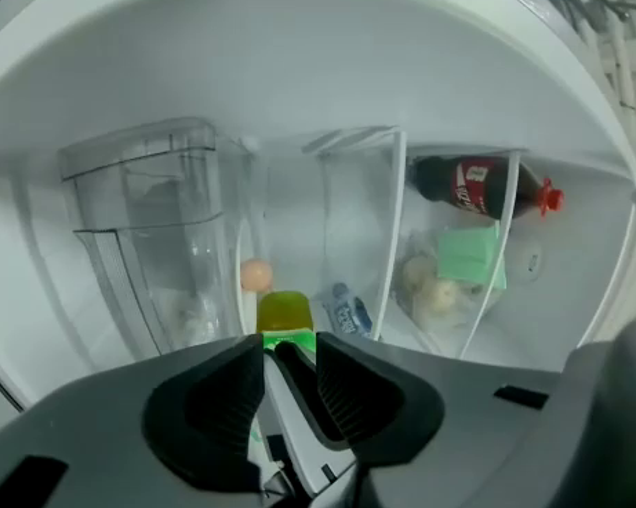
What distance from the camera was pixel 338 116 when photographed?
139 mm

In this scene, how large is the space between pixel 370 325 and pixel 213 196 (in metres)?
0.369

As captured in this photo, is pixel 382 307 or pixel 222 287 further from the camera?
pixel 382 307

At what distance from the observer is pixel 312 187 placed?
0.445 m

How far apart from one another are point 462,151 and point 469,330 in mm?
309

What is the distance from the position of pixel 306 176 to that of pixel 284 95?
1.160ft

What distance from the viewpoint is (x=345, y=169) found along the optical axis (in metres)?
0.439

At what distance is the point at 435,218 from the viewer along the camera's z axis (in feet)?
1.620

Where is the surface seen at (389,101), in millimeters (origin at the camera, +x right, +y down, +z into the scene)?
(45, -89, 103)

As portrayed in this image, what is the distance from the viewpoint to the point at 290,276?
1.720 feet

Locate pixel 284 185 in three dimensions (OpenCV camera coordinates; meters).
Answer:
(-0.071, -0.148, 0.431)

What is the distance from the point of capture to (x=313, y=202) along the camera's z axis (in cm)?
46.0

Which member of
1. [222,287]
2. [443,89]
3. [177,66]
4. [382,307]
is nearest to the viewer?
[177,66]

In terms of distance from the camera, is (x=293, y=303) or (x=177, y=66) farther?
(x=293, y=303)

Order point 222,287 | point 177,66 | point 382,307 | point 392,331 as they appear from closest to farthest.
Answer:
point 177,66
point 222,287
point 382,307
point 392,331

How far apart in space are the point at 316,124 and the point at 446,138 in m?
0.180

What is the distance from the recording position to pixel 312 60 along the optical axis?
56mm

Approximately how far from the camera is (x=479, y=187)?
0.931 feet

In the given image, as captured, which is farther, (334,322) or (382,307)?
(334,322)

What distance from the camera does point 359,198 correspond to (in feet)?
1.552

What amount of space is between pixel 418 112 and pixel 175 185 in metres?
0.181

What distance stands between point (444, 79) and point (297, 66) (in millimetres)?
65

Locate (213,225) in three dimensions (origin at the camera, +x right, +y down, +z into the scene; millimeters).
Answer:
(-83, -22, 151)
